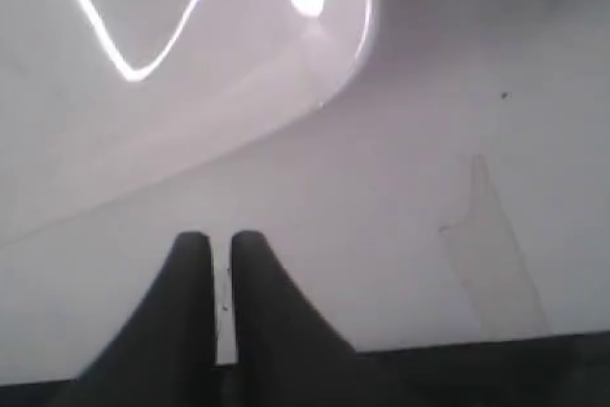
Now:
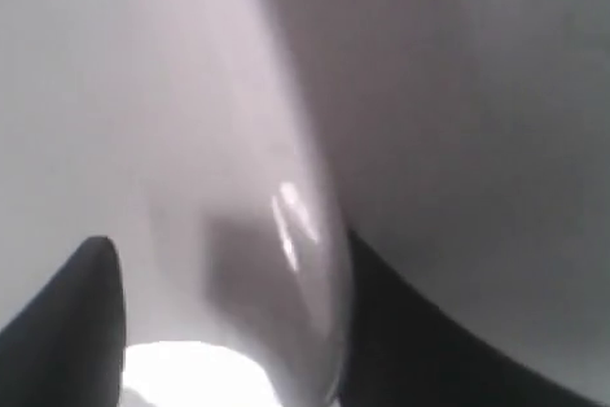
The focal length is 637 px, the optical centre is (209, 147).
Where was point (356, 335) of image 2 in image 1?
on the gripper
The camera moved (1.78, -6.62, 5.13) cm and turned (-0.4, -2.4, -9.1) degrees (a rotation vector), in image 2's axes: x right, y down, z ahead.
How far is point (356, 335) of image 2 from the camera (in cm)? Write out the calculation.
Match in image 1: it moves with the camera, so can't triangulate
Depth ≈ 9.1 cm
